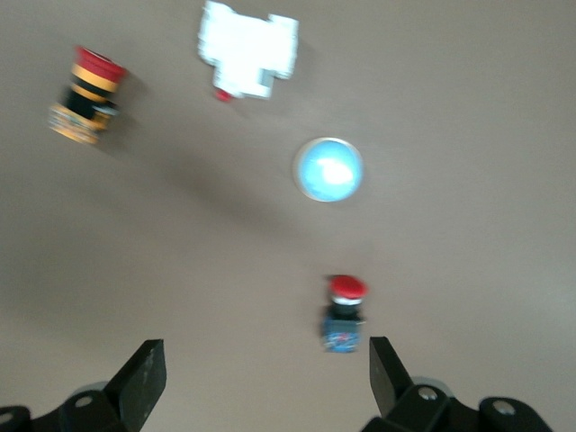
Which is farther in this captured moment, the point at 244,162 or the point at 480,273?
the point at 480,273

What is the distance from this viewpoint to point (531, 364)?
16.72 inches

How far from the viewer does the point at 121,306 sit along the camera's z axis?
37.7cm

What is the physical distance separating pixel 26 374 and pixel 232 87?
1.287 ft

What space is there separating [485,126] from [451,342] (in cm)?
24.9

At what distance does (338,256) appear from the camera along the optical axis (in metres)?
0.38

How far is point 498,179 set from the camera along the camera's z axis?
1.204 ft

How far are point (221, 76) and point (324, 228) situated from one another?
178 millimetres

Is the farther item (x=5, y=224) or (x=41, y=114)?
(x=5, y=224)

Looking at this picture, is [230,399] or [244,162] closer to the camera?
[244,162]

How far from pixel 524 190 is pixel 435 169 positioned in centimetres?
10.3

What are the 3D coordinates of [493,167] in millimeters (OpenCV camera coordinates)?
(214, -52, 364)

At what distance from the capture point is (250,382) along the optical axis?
16.13 inches

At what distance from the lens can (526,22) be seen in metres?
0.33

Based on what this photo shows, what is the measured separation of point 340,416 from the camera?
16.88 inches

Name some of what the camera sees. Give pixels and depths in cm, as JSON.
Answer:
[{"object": "red push button", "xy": [345, 313], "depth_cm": 36.9}]

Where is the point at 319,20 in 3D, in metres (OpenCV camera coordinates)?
(0.028, -0.183, 0.321)

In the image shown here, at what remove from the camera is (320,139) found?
0.35 m
